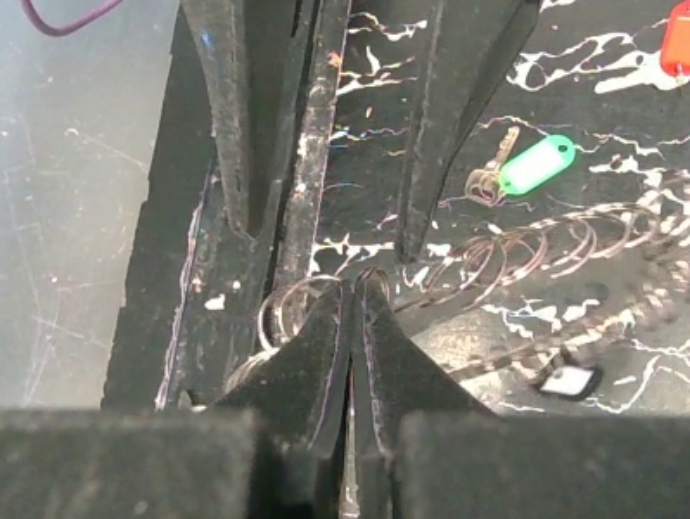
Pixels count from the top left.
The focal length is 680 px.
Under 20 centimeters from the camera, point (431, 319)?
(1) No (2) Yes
(1) No

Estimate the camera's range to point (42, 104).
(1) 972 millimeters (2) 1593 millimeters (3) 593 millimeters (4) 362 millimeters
(3) 593 millimeters

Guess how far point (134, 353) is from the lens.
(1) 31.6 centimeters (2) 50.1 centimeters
(2) 50.1 centimeters

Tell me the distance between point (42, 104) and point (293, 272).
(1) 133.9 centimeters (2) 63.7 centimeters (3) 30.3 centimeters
(3) 30.3 centimeters

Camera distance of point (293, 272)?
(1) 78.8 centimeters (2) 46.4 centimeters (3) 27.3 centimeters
(2) 46.4 centimeters

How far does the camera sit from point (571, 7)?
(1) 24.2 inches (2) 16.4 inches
(2) 16.4 inches

